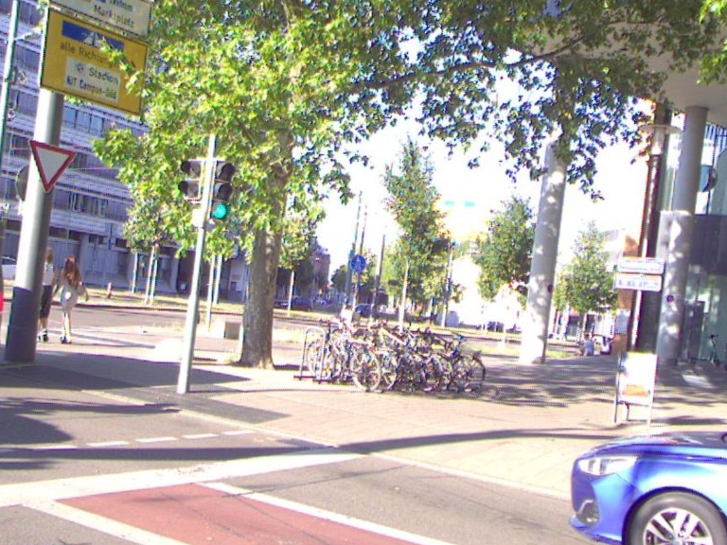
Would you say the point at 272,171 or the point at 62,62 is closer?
the point at 62,62

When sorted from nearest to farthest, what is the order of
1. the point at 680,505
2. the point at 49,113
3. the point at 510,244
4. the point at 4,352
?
the point at 680,505
the point at 4,352
the point at 510,244
the point at 49,113

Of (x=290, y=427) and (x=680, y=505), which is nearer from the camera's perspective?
(x=680, y=505)

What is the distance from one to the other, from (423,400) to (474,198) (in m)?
35.0

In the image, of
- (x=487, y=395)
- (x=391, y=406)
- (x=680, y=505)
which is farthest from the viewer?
(x=487, y=395)

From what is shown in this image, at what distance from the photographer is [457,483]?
30.3ft

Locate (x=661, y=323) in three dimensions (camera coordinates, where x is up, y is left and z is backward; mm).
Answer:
(-1864, -11208, -35746)

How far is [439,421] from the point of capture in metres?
12.9

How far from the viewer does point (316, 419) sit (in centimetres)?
1206

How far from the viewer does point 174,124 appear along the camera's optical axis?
681 inches

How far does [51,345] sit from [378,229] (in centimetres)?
3584

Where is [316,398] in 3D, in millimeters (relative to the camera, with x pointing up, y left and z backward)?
(-1823, 712, -13906)

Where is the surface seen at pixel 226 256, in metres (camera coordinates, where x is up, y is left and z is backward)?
(0.25, 2.31, -15.65)

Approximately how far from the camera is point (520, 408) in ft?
57.1

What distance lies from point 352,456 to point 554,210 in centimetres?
2214

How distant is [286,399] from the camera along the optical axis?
13.5 meters

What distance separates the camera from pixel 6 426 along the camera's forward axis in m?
9.15

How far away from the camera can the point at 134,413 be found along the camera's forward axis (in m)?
11.3

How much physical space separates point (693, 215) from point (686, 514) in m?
31.3

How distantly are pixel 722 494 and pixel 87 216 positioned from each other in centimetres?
7680

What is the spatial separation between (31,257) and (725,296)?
54353 mm

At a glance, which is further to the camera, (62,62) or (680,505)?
(62,62)

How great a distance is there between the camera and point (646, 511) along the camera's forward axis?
6.40 metres
